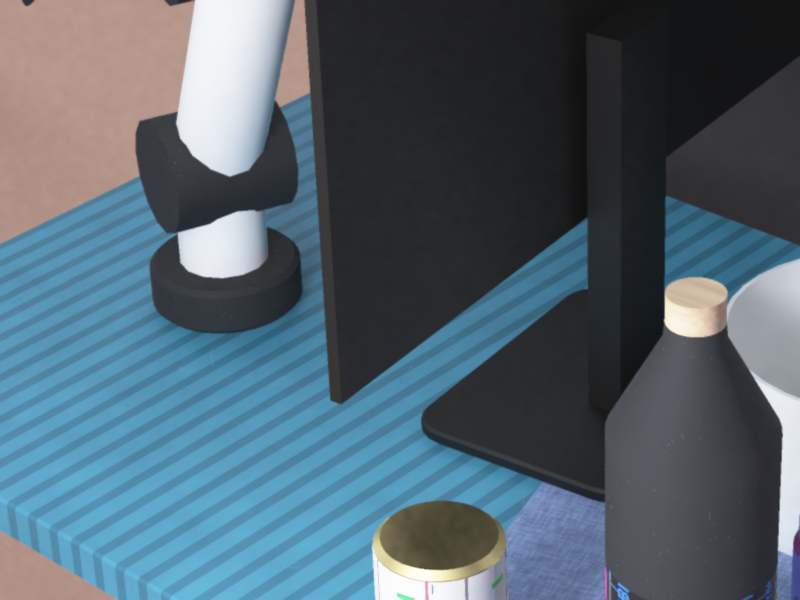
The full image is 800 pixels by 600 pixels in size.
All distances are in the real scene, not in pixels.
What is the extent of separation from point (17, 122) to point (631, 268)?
2609 mm

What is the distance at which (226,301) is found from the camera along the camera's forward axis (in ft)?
5.95

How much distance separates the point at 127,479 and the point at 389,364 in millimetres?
262

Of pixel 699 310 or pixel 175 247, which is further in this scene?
pixel 175 247

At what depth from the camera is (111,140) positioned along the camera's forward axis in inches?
160.07

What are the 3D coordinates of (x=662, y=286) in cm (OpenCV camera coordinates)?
(17.3, -0.9, 169.8)

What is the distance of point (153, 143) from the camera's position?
70.45 inches

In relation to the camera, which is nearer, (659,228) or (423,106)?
(423,106)

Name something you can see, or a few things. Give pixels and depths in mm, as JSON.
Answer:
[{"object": "bottle", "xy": [692, 465], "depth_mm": 1241}]

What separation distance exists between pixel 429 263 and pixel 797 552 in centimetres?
27.2

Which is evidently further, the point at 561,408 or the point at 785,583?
the point at 561,408

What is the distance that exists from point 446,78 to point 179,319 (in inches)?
17.17

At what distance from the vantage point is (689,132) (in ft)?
5.67

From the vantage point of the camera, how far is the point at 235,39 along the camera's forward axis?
1661 millimetres

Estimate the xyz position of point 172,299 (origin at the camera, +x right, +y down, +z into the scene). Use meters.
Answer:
(-0.162, 0.000, 1.828)

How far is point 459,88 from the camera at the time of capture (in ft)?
4.84

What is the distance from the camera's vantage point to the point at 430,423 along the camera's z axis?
1.70 meters

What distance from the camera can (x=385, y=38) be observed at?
140.1 centimetres
